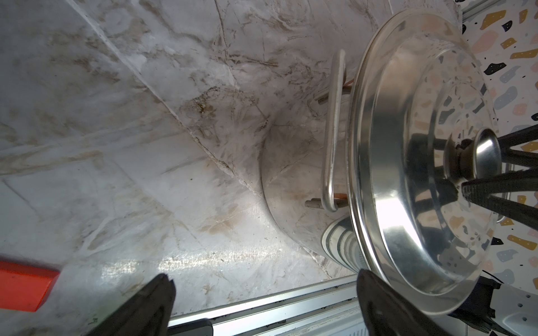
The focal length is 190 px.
how far left or right do the fingers have to go to be in line with the flat steel lid at (x=407, y=203)
(Unit: millimeters) 100 millimetres to the right
How much farther forward along the gripper's axis is the flat steel lid at (x=407, y=203) than the fingertips in millimeters? Approx. 48 millimetres
In the wrist cam view, is the flat steel lid at (x=407, y=203) up or down from where the gripper points, and by how much in millimeters? 11 millimetres up
